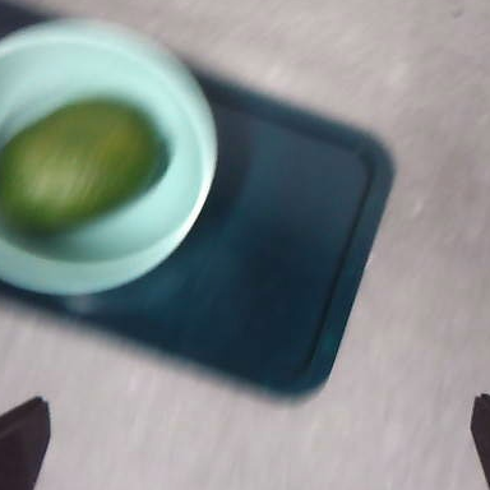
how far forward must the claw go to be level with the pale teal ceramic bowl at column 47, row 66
~17.9 centimetres
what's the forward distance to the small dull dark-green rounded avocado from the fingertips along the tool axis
~16.0 centimetres
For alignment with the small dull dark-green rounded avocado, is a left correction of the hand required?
yes
